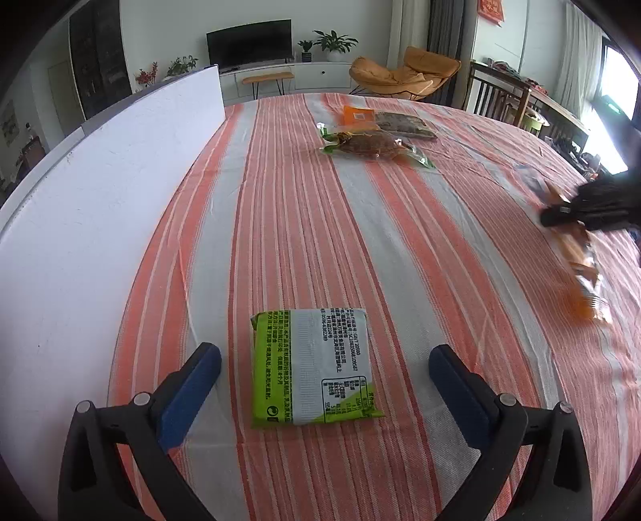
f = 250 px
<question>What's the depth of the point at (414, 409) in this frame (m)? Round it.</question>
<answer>The depth is 0.10 meters.</answer>
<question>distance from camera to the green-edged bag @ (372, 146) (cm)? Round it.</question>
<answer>21 centimeters from the camera.</answer>
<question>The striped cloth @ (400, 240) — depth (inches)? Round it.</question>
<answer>The depth is 6 inches.</answer>
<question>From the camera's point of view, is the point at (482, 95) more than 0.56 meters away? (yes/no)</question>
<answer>Yes</answer>
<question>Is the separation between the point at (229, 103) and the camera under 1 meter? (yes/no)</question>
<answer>No</answer>
